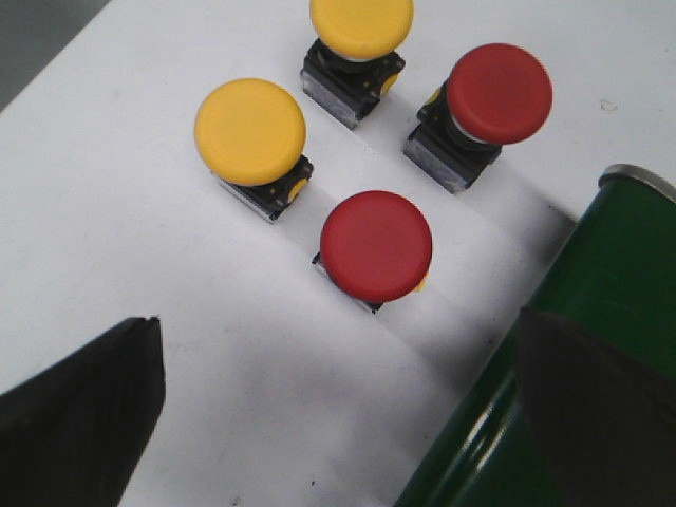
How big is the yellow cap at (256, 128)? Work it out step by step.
Real size ≈ 3.7 cm
Edge pixels: (201, 156), (298, 108)
Size in pixels = √((298 - 201)² + (156 - 108)²) = 108 px
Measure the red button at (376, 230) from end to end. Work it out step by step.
Real size ≈ 3.8 cm
Edge pixels: (376, 191), (376, 302)
Size in pixels = 302 - 191 = 111 px
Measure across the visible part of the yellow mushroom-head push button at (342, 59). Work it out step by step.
Real size ≈ 4.2 cm
Edge pixels: (306, 55), (403, 67)
Size in pixels = √((403 - 306)² + (67 - 55)²) = 98 px
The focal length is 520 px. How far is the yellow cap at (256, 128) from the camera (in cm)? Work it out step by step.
Depth = focal length × real size / size in pixels = 520 × 3.7 / 108 = 17.8 cm
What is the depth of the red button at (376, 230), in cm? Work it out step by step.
Depth = focal length × real size / size in pixels = 520 × 3.8 / 111 = 17.8 cm
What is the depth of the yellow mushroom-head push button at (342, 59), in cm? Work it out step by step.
Depth = focal length × real size / size in pixels = 520 × 4.2 / 98 = 22.3 cm
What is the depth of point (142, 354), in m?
0.09
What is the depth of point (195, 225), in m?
0.24
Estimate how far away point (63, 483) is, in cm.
6.9
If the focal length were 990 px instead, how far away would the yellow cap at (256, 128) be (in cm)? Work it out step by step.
Depth = focal length × real size / size in pixels = 990 × 3.7 / 108 = 33.9 cm
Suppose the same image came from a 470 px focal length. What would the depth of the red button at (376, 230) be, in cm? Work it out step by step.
Depth = focal length × real size / size in pixels = 470 × 3.8 / 111 = 16.1 cm
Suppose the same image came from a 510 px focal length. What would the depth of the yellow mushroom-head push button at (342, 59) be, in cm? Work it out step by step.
Depth = focal length × real size / size in pixels = 510 × 4.2 / 98 = 21.9 cm
